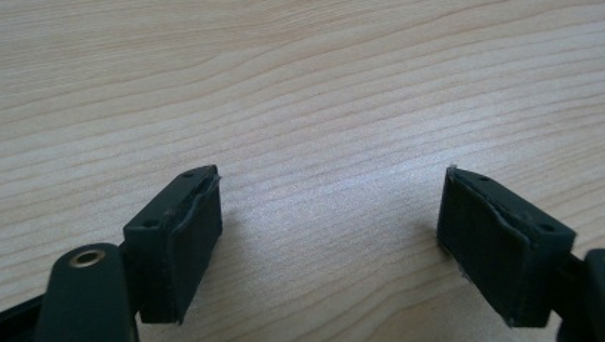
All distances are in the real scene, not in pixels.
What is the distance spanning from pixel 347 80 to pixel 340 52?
0.67 inches

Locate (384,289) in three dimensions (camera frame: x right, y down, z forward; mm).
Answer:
(26, 38, 103)

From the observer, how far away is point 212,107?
13.3 centimetres

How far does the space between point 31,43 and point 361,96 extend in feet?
0.505

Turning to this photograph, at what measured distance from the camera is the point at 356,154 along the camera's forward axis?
0.125 m

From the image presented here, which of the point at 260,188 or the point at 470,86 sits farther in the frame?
the point at 470,86

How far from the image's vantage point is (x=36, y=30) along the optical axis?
15.2 centimetres

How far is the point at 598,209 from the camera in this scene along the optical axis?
117 mm

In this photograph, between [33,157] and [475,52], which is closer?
[33,157]

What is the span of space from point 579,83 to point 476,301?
11.4cm

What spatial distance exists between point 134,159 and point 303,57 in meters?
0.084

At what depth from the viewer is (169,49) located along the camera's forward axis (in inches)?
5.80

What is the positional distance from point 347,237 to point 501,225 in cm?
5.1

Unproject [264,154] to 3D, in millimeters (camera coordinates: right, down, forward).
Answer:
(-15, -6, 124)

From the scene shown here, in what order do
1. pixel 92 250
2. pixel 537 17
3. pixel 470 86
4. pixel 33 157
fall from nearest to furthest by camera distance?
pixel 92 250 → pixel 33 157 → pixel 470 86 → pixel 537 17

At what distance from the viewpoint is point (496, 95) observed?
140 millimetres

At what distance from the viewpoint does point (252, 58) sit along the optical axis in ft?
0.479

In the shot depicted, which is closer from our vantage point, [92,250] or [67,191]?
[92,250]

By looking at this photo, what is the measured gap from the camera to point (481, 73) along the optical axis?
0.145 m

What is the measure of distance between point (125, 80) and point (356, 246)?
119mm

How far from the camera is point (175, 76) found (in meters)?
0.140

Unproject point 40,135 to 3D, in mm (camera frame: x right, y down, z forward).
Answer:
(-103, -14, 125)

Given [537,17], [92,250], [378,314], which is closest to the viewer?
[92,250]
